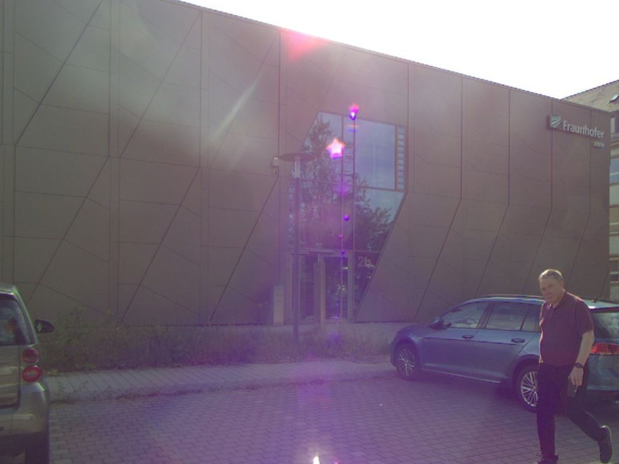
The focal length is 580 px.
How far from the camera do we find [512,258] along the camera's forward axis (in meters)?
25.1

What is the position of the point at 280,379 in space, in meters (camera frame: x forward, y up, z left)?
(9.03, -2.23, 0.45)

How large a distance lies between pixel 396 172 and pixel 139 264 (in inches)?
407

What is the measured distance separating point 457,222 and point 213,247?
1048 centimetres

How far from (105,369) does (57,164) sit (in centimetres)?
921

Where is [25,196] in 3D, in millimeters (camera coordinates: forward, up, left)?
(16673, 920, 7864)

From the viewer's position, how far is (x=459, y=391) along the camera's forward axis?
8499 millimetres

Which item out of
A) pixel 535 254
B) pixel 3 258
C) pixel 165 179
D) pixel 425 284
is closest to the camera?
pixel 3 258

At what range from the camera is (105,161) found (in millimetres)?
17673

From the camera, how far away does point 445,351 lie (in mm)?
8824

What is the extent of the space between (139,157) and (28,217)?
3.53m

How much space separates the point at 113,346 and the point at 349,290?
39.2 ft

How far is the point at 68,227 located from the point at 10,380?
43.3 ft

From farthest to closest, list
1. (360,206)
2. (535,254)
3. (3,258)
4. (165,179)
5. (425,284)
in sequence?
(360,206) > (535,254) > (425,284) > (165,179) > (3,258)

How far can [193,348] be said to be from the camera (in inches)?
434

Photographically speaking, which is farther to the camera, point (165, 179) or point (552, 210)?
point (552, 210)

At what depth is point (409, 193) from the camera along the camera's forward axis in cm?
2283

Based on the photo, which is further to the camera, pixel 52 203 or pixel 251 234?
pixel 251 234

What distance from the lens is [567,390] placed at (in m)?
4.84

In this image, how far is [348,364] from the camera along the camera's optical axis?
35.1 ft

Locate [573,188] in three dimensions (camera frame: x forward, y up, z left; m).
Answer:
(27.28, 1.99, -12.62)

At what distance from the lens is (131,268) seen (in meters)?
17.8

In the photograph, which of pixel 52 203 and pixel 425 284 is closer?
pixel 52 203
